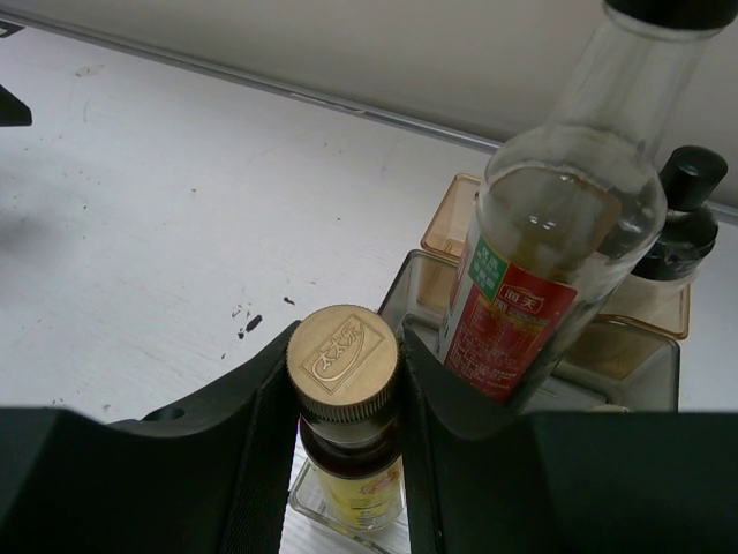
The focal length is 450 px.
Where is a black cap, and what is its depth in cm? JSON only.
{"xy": [693, 172], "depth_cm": 21.3}
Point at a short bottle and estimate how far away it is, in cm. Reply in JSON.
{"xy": [341, 351], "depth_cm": 10.7}
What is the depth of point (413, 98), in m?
0.499
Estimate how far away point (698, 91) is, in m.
0.383
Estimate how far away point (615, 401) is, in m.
0.293
